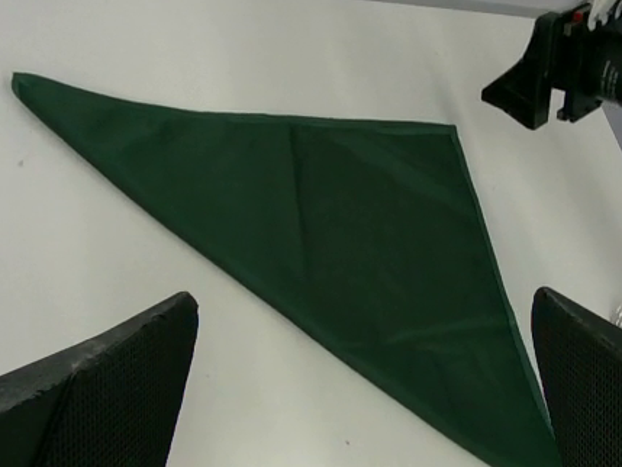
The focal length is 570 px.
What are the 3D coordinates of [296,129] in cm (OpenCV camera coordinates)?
(-1.4, -10.8, 59.8)

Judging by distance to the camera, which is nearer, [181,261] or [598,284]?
[181,261]

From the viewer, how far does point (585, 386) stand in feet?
0.352

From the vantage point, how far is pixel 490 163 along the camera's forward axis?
690mm

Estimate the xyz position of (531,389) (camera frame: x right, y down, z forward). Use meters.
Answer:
(0.235, 0.167, 0.589)

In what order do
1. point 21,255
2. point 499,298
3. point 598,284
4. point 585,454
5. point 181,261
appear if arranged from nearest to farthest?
point 585,454 < point 21,255 < point 181,261 < point 499,298 < point 598,284

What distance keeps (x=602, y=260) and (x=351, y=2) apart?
0.460 m

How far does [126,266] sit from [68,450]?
0.413 m

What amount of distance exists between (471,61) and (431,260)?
0.311 metres

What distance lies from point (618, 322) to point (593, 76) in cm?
36.0

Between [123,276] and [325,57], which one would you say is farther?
[325,57]

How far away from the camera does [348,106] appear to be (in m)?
0.639

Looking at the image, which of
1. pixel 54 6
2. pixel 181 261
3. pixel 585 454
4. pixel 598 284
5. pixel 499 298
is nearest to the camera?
pixel 585 454

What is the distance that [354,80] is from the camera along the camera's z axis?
0.656m

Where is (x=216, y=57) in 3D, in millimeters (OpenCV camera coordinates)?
(-97, -183, 598)

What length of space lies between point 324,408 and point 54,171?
305 millimetres

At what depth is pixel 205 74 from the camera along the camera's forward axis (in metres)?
0.586

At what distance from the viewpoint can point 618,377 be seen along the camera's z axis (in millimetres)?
92

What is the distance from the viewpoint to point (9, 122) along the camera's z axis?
1.629 feet

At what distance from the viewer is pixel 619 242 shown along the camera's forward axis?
0.730 m

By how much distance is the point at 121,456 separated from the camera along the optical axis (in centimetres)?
10.8

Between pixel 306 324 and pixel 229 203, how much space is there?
0.434ft
